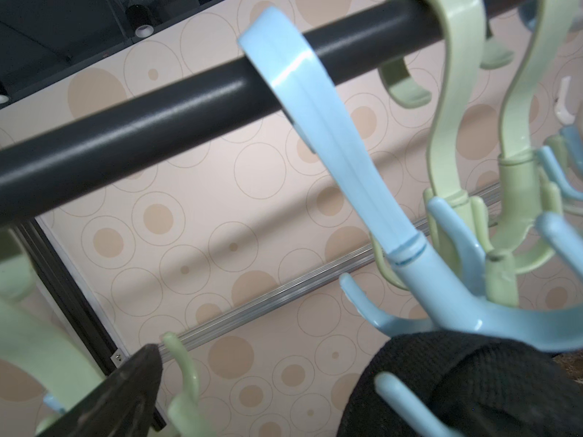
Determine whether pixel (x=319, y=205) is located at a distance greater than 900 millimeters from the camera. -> nope
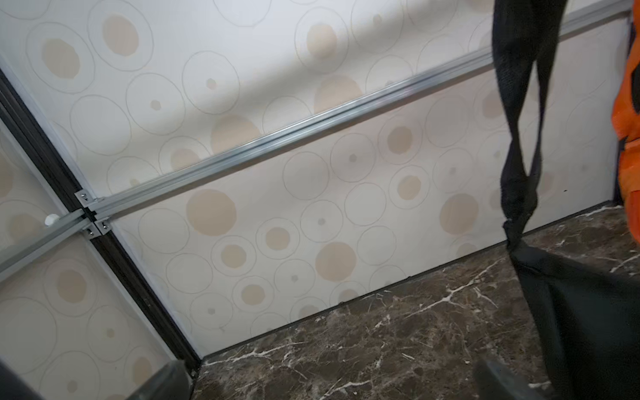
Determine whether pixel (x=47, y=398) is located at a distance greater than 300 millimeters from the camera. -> yep
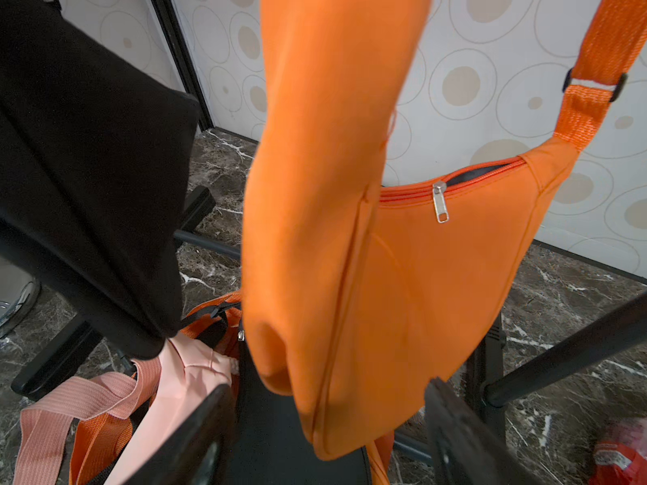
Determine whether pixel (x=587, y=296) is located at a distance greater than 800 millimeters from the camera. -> nope
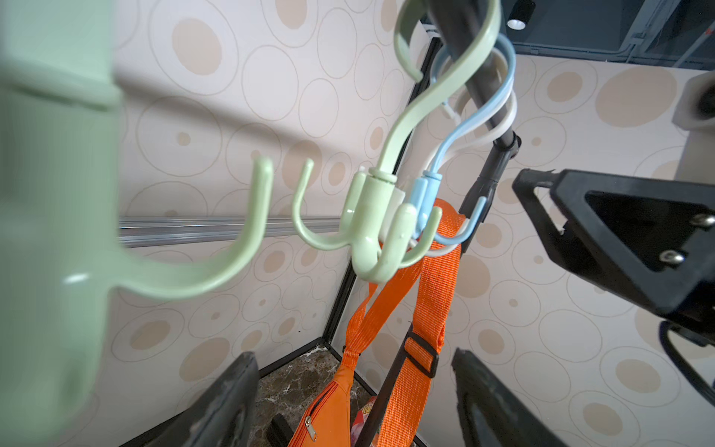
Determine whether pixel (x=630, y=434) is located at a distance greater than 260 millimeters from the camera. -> yep
